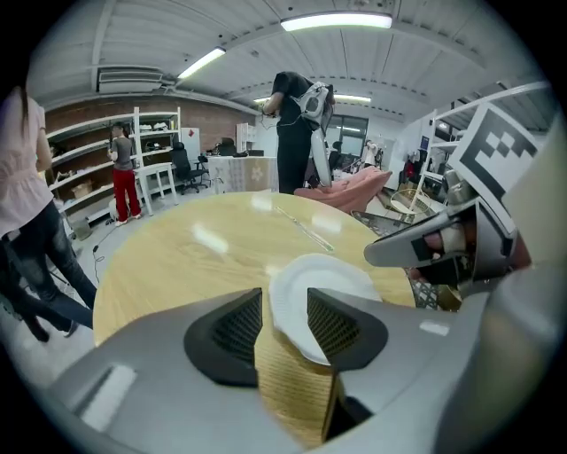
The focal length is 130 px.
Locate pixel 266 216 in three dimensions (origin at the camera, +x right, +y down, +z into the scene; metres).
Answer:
(-0.038, -0.019, 0.339)

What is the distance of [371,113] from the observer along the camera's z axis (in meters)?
2.993

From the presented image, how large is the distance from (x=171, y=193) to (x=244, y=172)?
7.784ft

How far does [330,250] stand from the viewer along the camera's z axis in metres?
0.245

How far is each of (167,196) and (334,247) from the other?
11.254ft

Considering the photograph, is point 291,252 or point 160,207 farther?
point 160,207

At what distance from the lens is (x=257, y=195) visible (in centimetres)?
47.5

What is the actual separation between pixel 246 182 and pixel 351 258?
151.4cm

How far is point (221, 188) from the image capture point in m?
1.568

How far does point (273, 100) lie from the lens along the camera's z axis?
0.804 metres

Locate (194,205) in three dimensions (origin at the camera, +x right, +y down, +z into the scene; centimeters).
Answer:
(-26.9, -5.8, 36.8)

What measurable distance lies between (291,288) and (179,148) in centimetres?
357.5

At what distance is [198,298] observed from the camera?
0.460ft

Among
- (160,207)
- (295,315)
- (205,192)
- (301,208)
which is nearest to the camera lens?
(295,315)

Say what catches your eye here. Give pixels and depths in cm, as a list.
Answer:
- plate (330,279): 18.1 cm

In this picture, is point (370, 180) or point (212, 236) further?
point (370, 180)

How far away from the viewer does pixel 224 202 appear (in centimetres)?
39.6

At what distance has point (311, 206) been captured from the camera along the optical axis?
0.429 m
